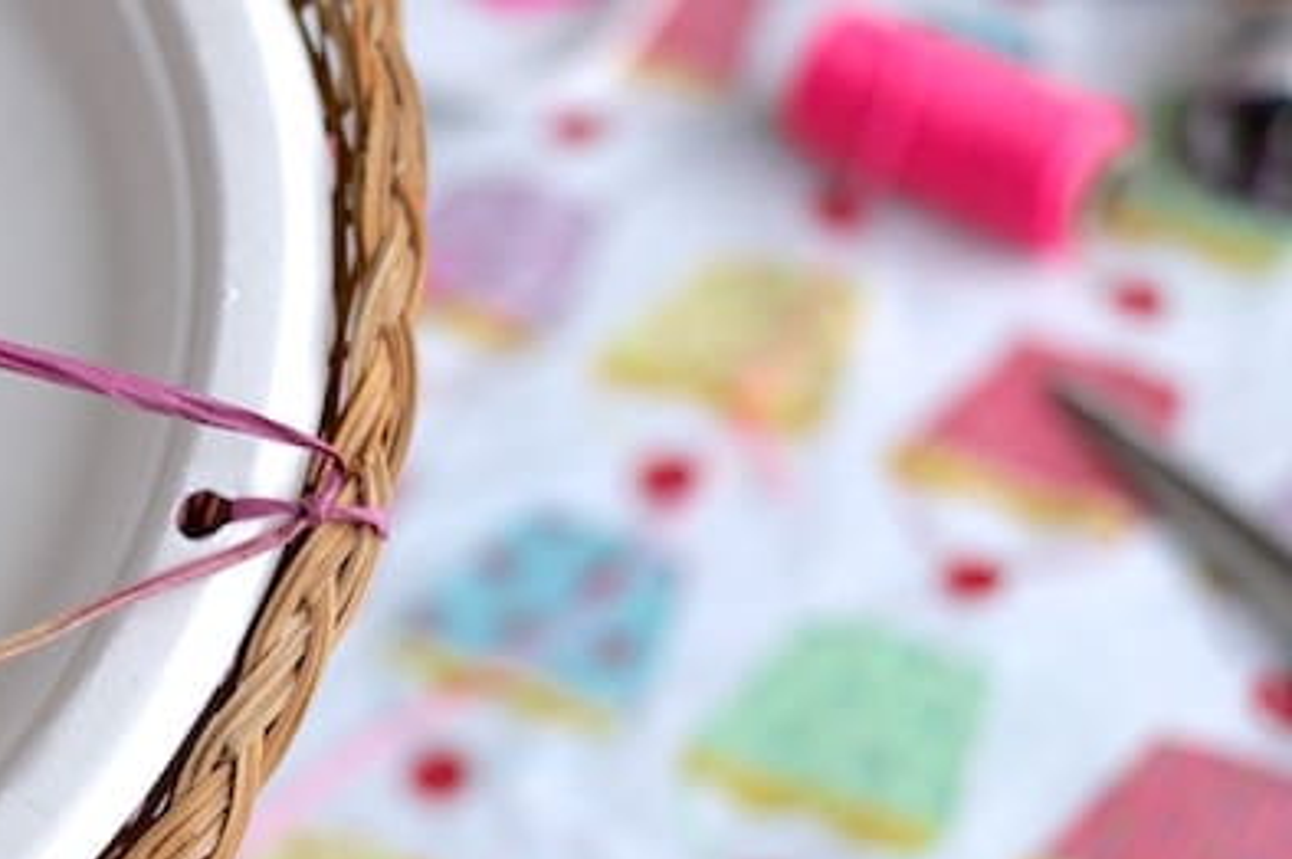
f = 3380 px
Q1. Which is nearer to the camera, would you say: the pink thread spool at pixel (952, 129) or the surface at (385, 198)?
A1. The surface at (385, 198).

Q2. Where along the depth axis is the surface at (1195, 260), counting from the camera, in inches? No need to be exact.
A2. 19 in.

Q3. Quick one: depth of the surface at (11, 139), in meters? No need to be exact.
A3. 0.35 m.

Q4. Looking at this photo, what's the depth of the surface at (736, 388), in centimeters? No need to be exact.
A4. 48 cm.

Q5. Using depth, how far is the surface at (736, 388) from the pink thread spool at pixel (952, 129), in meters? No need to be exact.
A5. 0.05 m.

